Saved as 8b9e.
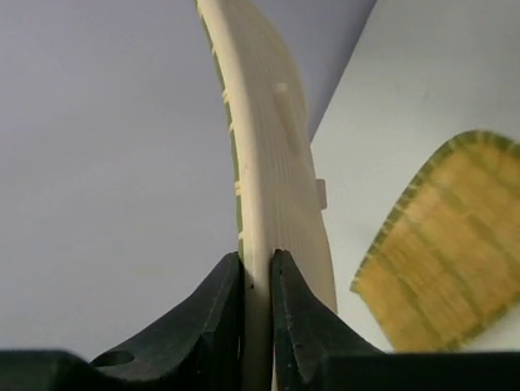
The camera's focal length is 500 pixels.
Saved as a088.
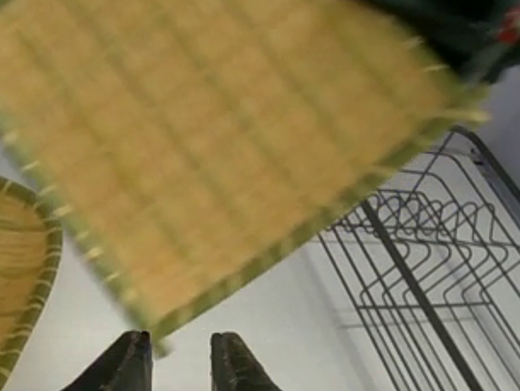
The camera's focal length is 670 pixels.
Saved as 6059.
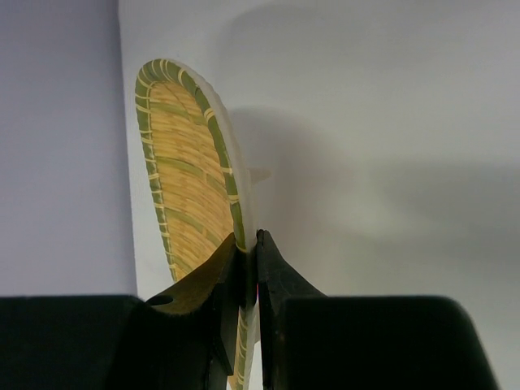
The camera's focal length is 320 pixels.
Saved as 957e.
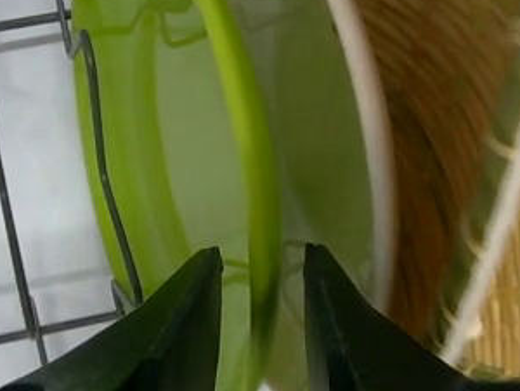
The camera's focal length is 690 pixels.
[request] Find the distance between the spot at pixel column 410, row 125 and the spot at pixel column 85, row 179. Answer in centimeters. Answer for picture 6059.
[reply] 44.8
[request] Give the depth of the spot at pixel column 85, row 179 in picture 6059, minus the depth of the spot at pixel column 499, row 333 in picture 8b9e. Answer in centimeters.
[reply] 7.9
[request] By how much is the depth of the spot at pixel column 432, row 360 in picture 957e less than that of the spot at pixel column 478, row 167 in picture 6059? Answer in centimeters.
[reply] 5.7
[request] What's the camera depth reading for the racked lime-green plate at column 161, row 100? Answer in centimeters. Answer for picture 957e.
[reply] 20.5
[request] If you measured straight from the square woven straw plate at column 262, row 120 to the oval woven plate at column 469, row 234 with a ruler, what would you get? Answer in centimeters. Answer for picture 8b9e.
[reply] 34.5
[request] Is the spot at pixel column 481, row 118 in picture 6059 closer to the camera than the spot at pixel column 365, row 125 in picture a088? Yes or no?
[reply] yes
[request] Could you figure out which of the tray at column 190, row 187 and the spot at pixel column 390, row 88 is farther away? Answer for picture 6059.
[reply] tray at column 190, row 187
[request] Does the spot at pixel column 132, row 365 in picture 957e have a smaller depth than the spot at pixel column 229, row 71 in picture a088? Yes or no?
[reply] yes
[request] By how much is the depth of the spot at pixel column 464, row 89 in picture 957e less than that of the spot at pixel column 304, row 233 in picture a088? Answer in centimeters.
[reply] 18.2
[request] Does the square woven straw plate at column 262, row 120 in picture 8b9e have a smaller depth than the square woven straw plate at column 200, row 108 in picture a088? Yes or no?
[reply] yes
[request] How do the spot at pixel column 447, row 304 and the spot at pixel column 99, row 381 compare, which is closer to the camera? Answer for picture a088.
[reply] spot at pixel column 99, row 381
